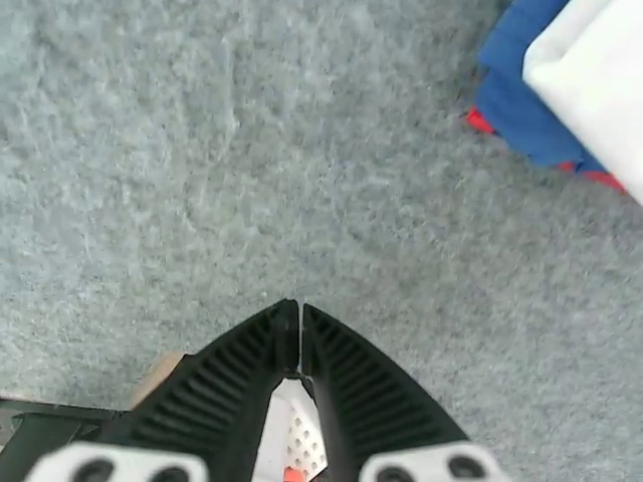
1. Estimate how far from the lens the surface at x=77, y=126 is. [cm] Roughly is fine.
19cm
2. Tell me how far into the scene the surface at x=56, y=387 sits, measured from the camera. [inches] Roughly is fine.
11in
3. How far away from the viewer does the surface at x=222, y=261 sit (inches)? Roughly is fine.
9in
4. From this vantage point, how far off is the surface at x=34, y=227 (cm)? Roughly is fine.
22cm
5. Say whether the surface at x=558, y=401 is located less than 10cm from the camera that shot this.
no
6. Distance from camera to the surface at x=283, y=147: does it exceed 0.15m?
yes
